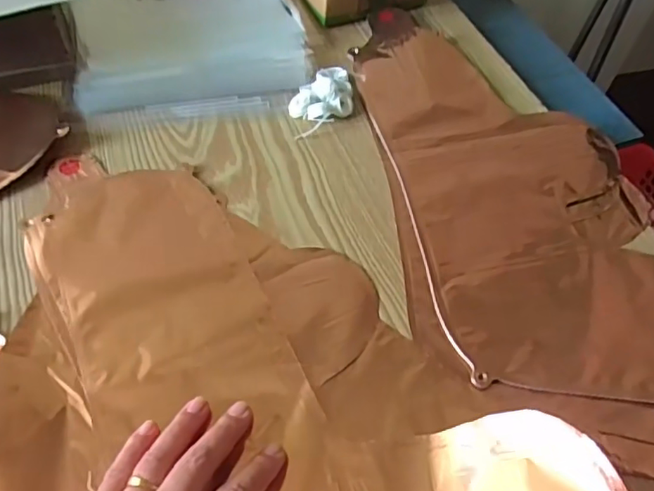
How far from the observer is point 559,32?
4.070 ft

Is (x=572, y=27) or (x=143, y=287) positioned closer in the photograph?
(x=143, y=287)

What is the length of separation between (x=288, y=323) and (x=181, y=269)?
8.9cm

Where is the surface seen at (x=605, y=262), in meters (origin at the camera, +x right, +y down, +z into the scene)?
(0.211, 0.013, 0.426)

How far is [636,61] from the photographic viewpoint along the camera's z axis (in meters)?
2.06

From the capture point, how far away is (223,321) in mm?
379

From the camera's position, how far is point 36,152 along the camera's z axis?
0.46 metres

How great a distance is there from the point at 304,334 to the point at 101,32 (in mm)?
387

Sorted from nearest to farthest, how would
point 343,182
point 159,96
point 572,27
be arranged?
1. point 343,182
2. point 159,96
3. point 572,27

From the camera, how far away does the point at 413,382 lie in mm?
360

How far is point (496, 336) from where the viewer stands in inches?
14.91

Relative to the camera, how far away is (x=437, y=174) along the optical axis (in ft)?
1.53

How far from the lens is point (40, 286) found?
0.39 m

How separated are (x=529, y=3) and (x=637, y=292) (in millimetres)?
1054

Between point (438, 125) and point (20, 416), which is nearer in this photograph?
point (20, 416)

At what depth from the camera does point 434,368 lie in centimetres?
36.6

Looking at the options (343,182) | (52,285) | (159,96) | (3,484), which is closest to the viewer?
(3,484)

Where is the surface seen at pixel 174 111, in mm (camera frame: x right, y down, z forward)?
(-137, -120, 503)

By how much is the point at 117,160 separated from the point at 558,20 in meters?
1.11

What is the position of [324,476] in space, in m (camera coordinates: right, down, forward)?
(-0.001, 0.132, 0.322)

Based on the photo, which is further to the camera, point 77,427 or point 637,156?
point 637,156

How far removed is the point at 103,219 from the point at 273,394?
0.623ft
